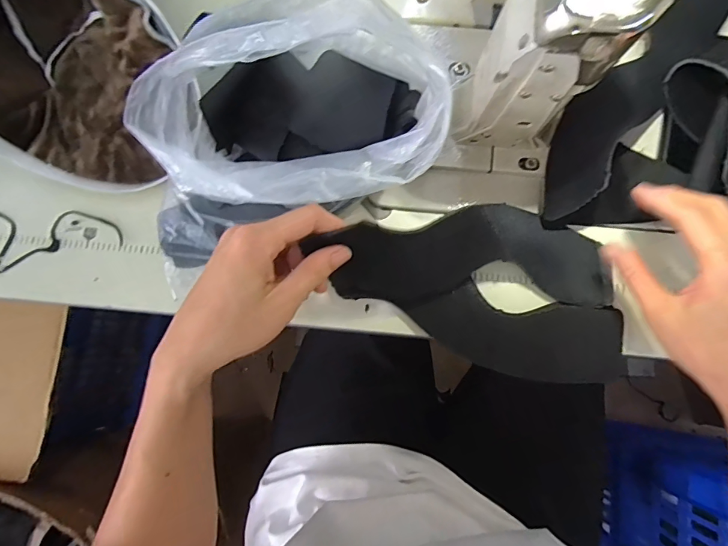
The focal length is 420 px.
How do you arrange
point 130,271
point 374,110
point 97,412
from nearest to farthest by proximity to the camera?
point 374,110, point 130,271, point 97,412

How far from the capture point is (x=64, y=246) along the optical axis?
0.39 meters

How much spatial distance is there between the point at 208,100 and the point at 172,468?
0.28 m

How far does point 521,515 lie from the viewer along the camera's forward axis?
451 mm

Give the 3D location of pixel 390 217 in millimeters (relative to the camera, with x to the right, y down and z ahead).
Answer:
(25, -51, 380)

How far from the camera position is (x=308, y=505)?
0.46m

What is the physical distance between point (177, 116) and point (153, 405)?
0.22 metres

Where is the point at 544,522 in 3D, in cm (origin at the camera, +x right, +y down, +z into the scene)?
(19.3, 26.5, 44.8)

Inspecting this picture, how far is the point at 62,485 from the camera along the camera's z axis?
0.52 m

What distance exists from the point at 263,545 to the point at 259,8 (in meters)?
0.52

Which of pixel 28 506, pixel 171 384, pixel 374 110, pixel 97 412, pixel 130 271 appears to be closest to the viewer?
pixel 171 384

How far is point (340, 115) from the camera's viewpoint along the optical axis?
346 mm

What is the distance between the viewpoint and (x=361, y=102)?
0.35 m

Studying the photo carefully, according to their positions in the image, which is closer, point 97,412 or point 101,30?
point 101,30

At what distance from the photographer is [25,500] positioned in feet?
1.54

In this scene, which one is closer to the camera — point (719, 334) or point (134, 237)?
point (719, 334)

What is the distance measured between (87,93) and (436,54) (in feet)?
1.03

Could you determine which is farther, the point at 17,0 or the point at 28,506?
the point at 28,506

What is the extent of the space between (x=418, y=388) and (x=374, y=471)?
0.10 meters

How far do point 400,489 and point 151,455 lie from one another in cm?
27.6

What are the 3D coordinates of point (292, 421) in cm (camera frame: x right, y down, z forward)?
(-9.0, 18.8, 54.4)

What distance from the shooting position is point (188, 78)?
33.8 cm

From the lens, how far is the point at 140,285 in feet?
1.25
